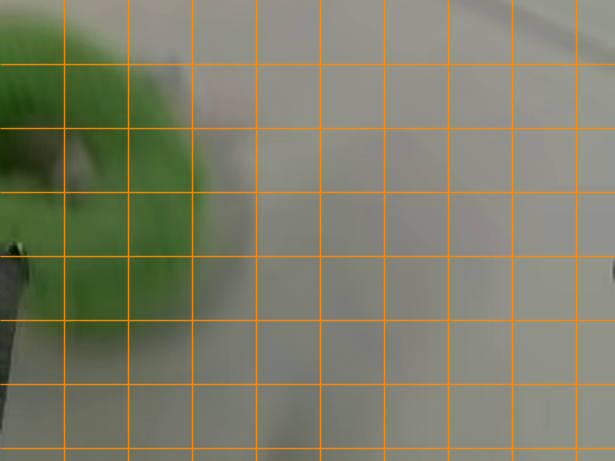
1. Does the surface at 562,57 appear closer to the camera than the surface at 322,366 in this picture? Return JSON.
{"answer": false}
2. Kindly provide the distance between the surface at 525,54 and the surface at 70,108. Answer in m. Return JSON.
{"answer_m": 0.115}
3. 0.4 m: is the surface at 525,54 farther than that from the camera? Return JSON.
{"answer": false}
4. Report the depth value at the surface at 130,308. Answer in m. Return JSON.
{"answer_m": 0.158}
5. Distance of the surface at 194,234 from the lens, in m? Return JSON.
{"answer_m": 0.163}
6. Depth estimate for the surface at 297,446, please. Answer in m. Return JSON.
{"answer_m": 0.152}
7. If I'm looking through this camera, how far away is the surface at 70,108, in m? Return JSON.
{"answer_m": 0.170}
